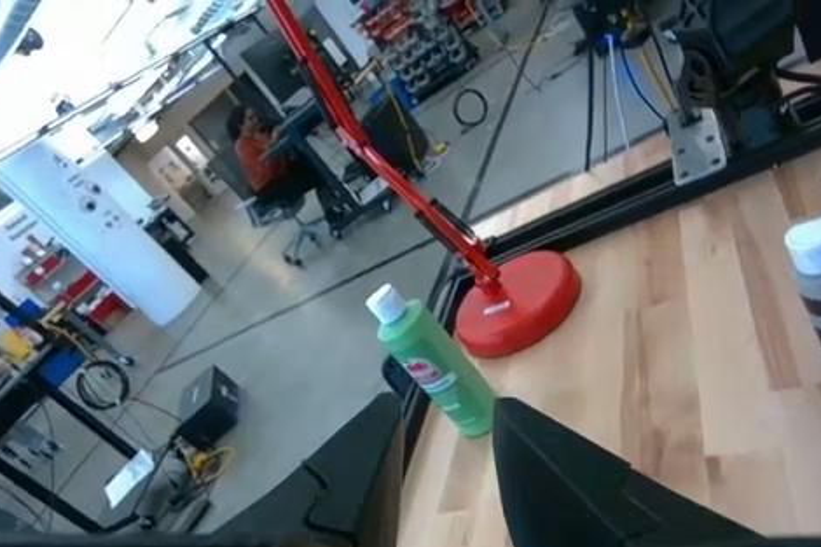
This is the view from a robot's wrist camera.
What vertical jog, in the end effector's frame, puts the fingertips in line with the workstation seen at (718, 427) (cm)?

Move the gripper 14.2 cm down.

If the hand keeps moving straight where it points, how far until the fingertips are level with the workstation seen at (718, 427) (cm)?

I'd say 23.6 cm.

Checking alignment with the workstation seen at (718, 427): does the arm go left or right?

The answer is right.

